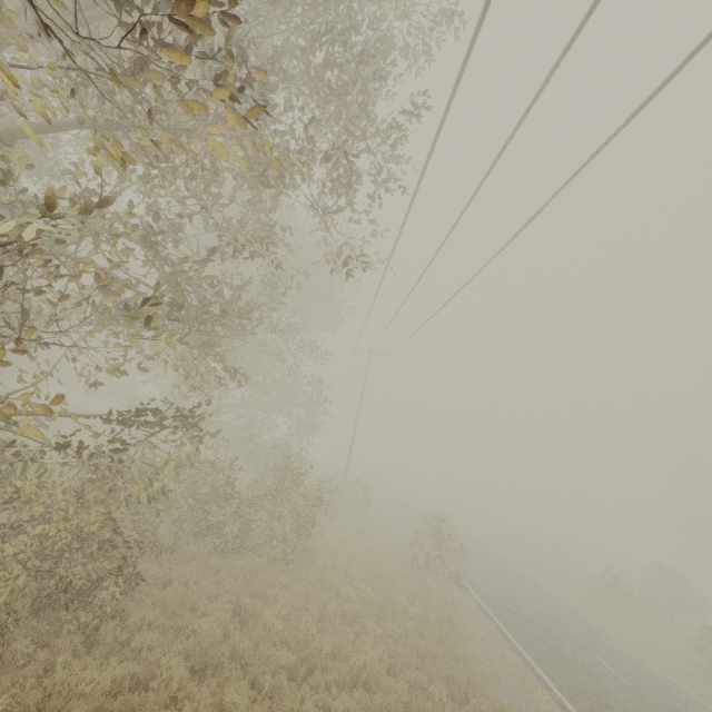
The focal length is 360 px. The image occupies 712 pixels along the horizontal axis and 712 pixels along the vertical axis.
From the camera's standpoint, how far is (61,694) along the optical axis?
225 inches

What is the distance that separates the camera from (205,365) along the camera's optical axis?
27.5 feet

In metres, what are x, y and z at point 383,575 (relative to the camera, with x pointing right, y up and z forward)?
(1.14, -9.16, 14.84)

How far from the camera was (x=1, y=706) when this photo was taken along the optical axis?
478 cm

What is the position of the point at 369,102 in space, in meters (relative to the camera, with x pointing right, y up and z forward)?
(0.23, 4.17, 5.87)

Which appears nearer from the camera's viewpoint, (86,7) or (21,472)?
(21,472)

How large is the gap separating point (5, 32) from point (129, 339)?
204 inches

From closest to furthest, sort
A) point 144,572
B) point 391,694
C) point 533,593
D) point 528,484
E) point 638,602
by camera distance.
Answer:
point 391,694, point 144,572, point 533,593, point 638,602, point 528,484

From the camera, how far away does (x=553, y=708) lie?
31.8ft

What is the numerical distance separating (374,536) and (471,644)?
9.21 meters

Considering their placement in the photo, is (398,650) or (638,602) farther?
(638,602)

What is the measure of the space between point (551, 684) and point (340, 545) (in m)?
9.13

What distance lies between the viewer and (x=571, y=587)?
81.9 ft

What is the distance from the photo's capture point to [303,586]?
11.7m

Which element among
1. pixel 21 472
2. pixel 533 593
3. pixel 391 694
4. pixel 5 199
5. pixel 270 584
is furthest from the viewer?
pixel 533 593

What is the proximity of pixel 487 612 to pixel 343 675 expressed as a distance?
9429mm

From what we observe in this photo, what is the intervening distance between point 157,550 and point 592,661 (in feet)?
51.0

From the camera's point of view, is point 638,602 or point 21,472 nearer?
point 21,472

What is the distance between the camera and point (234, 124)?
1.94 m

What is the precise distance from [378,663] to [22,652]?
732 centimetres

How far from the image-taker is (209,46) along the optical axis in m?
5.68

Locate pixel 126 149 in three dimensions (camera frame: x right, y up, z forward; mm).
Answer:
(-5667, 5090, 8781)
